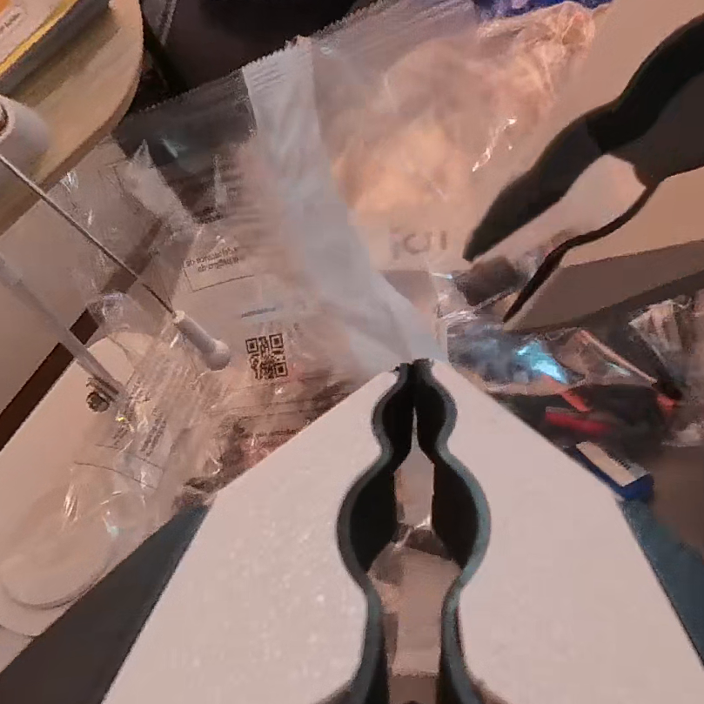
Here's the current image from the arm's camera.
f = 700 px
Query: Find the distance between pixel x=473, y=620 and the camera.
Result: Around 73 mm
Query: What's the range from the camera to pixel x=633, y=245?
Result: Around 148 mm
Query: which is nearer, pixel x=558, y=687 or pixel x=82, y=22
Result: Pixel x=558, y=687
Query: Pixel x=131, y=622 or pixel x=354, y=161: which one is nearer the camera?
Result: Pixel x=131, y=622
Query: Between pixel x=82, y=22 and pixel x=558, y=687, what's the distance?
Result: Around 237 mm
